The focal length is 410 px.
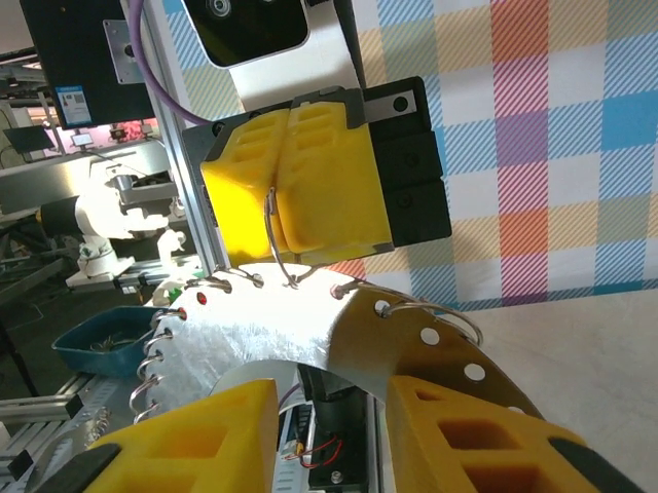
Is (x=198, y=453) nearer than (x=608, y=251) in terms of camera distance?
Yes

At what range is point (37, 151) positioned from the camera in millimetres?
3383

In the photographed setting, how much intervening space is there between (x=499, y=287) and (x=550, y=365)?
0.234 metres

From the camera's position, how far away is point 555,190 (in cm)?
72.2

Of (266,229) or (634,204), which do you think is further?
(634,204)

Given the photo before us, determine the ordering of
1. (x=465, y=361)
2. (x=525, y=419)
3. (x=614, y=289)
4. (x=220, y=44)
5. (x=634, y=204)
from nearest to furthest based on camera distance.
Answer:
(x=525, y=419) < (x=465, y=361) < (x=220, y=44) < (x=634, y=204) < (x=614, y=289)

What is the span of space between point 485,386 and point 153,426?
71mm

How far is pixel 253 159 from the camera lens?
11.0 cm

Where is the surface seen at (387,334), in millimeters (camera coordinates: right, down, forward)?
(14, 20, 92)

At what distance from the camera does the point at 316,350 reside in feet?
0.312

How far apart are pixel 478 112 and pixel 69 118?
2.411ft

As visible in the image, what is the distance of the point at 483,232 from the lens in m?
0.760

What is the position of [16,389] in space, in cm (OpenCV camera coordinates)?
(-178.0, 82.2, 232.0)

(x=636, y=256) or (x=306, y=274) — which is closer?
(x=306, y=274)

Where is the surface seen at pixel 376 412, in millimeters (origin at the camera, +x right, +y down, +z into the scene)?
(73, 228, 559)

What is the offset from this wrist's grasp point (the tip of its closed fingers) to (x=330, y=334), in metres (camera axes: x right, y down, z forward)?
(0.000, -0.015, 0.001)

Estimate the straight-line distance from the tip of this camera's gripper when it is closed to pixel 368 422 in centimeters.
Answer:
49.1

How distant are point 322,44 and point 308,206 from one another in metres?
0.099

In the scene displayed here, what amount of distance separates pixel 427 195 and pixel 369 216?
6.6 cm

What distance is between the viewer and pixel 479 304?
0.815 m

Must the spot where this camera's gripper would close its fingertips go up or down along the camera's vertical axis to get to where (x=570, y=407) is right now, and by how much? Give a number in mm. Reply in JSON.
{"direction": "down", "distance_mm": 167}

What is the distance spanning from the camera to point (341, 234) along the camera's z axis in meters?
0.103

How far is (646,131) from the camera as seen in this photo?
678 millimetres

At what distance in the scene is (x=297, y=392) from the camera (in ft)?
2.069

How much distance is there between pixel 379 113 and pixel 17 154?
408.1cm

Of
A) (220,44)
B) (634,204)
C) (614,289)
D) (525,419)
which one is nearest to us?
(525,419)

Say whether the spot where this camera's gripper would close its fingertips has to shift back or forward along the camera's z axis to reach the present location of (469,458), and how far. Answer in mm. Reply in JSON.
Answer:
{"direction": "back", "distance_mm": 34}
